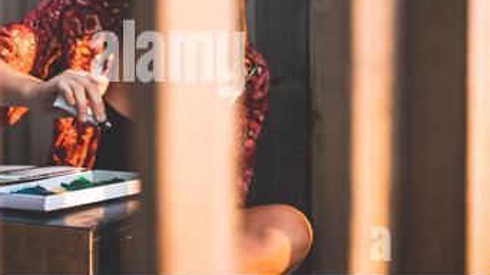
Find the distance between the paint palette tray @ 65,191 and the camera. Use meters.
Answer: 1.387 m.
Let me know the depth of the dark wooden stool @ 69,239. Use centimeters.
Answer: 126.4 cm.
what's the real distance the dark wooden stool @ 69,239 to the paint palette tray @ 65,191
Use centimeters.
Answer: 13.5 cm.
